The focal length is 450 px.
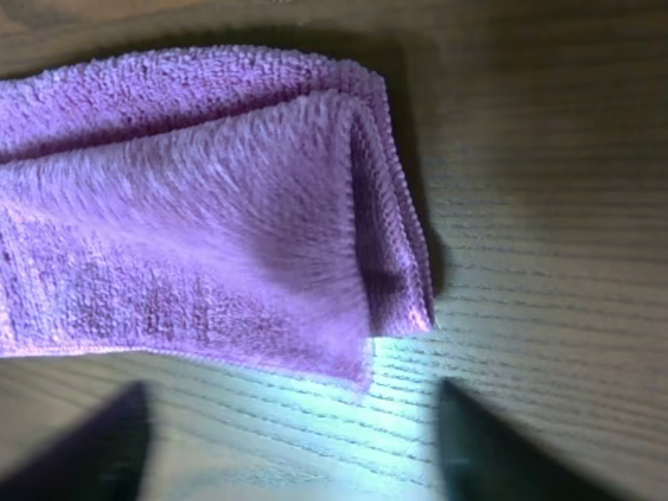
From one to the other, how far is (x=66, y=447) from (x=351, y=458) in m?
0.135

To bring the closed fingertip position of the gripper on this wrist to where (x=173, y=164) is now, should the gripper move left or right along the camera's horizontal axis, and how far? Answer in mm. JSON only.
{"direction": "left", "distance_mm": 39}

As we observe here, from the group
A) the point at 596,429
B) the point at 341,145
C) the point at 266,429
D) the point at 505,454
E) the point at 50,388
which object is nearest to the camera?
the point at 505,454

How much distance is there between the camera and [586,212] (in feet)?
0.419

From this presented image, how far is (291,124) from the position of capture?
4.77 inches

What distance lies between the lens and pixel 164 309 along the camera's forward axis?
16.1 cm

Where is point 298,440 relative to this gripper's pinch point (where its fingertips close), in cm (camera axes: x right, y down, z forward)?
(-0.4, 4.2, 8.7)

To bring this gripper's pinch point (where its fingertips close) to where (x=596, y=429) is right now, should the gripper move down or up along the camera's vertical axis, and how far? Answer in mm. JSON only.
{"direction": "down", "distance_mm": 20}

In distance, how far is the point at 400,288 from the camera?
0.137 meters

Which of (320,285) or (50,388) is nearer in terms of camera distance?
(320,285)

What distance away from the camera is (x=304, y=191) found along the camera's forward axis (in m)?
0.125

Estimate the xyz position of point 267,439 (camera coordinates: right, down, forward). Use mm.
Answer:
(-28, 78, 186)

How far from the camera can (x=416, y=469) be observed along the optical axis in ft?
0.555

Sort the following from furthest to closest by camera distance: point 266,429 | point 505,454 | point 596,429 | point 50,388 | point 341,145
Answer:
point 50,388, point 266,429, point 596,429, point 341,145, point 505,454

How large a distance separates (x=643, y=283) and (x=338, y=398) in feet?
0.333

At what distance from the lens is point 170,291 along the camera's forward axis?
15.8cm

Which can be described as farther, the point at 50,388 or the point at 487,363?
the point at 50,388

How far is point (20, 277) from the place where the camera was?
18.1 cm

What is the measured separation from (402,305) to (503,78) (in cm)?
6.8

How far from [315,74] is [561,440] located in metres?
0.136

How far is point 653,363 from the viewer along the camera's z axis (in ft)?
0.444

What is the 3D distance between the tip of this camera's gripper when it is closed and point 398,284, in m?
0.057

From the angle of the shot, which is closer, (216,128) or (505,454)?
(505,454)

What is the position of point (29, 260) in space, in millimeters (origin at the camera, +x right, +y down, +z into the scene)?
(-127, 4, 175)

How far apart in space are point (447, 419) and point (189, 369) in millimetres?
131

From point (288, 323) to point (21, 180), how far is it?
0.115 meters

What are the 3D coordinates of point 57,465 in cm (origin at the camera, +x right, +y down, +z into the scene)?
(-3.7, 2.9, 5.7)
